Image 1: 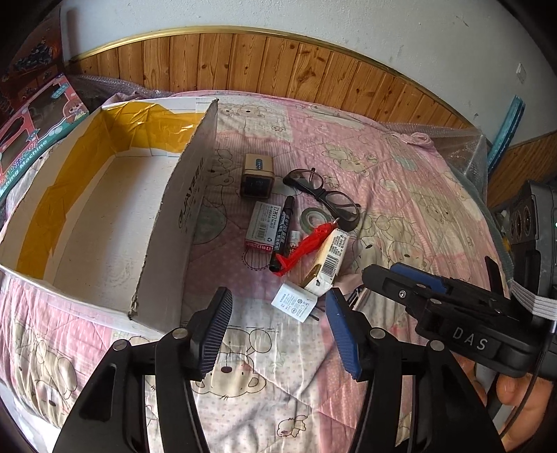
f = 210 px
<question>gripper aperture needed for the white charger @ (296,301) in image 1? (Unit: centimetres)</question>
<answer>4.2 cm</answer>
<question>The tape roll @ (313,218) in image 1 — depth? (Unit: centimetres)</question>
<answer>32.0 cm</answer>
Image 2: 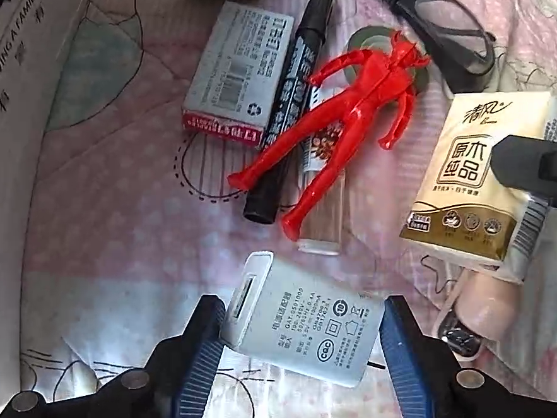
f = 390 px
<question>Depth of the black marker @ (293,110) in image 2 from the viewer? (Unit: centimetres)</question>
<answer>17.0 cm</answer>
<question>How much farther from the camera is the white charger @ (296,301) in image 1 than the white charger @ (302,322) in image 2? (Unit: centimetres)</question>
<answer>11.7 cm</answer>
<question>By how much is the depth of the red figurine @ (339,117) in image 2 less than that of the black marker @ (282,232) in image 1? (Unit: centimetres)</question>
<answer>11.4 cm</answer>
